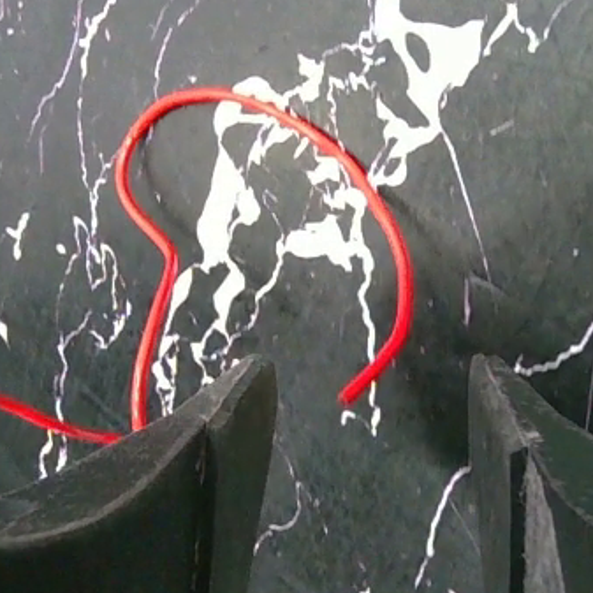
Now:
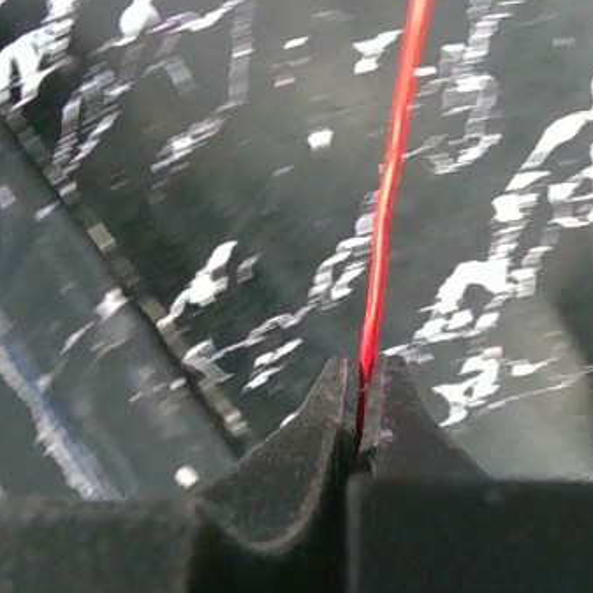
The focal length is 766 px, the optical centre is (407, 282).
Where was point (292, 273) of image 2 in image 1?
[18, 468]
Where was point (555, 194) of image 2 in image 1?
[197, 353]
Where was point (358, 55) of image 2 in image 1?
[12, 241]
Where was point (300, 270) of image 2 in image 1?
[22, 464]
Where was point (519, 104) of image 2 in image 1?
[143, 267]
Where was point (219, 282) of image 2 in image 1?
out of view
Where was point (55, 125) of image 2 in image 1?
out of view
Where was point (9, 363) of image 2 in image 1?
out of view
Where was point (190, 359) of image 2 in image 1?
out of view
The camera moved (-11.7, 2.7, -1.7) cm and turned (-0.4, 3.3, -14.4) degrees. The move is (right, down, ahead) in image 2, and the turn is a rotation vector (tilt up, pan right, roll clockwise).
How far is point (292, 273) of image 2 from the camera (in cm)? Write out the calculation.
Same point in image 1: (18, 468)
Lens distortion: small
With the camera's turn undone = (18, 468) rotated by (0.4, -3.3, 14.4) degrees = (-73, 357)
Disparity in x = -73 − 292 = -365 px
Pixels from centre = -73 − 407 = -480 px
Depth = (focal length × move right − pixels from centre × move ahead) ÷ disparity = (766 × (-11.7) − (-480) × (-1.7)) ÷ (-365) = (-8962.2 − 816) ÷ (-365) = -9778.2 ÷ (-365) = 26.8 cm
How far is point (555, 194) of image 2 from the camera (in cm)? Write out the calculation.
Same point in image 1: (197, 353)
Lens distortion: small
With the camera's turn undone = (197, 353) rotated by (0.4, -3.3, 14.4) degrees = (139, 288)
Disparity in x = 139 − 555 = -416 px
Pixels from centre = 139 − 407 = -268 px
Depth = (focal length × move right − pixels from centre × move ahead) ÷ disparity = (766 × (-11.7) − (-268) × (-1.7)) ÷ (-416) = (-8962.2 − 455.6) ÷ (-416) = -9417.8 ÷ (-416) = 22.6 cm
